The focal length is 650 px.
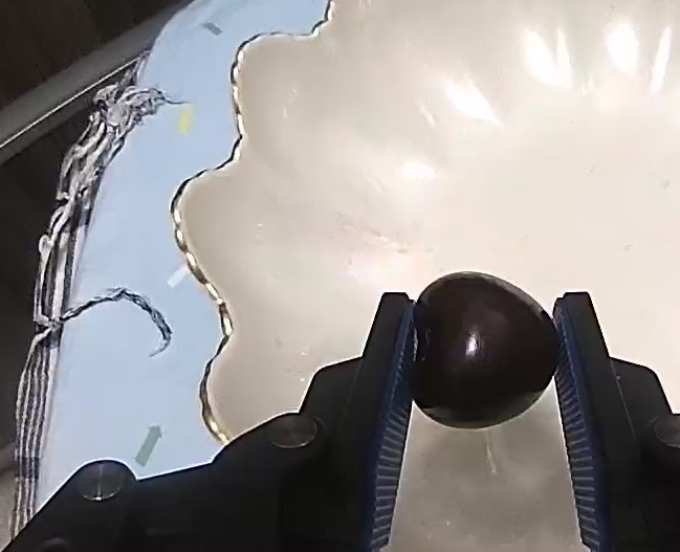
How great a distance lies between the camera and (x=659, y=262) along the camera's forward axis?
217 mm

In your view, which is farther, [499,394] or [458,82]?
[458,82]

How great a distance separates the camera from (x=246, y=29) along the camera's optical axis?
0.311 meters

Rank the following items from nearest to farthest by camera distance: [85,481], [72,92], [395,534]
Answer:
1. [85,481]
2. [395,534]
3. [72,92]

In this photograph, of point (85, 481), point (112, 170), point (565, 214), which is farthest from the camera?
point (112, 170)

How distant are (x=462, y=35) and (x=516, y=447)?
161 millimetres

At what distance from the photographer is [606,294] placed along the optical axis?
0.216 m

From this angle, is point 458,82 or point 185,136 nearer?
point 458,82

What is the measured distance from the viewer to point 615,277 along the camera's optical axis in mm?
218

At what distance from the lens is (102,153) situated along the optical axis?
283 mm

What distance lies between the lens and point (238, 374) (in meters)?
0.168

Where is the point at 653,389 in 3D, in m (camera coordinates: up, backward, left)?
(-0.018, -0.087, -0.045)

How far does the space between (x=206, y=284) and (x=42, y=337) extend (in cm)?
11.0

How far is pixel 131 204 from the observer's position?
268 millimetres

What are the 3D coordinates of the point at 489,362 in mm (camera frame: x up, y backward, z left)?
(-15, -109, -25)

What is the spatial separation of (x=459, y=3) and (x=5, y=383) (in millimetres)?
564

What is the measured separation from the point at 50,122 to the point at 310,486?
16.33 inches

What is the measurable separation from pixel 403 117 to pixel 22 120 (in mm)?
301

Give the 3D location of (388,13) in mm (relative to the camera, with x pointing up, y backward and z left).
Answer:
(101, -235, -17)

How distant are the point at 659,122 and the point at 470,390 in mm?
192

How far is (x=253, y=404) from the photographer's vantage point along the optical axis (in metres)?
0.164

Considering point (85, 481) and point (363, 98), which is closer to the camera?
point (85, 481)

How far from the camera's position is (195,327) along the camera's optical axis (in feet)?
0.790
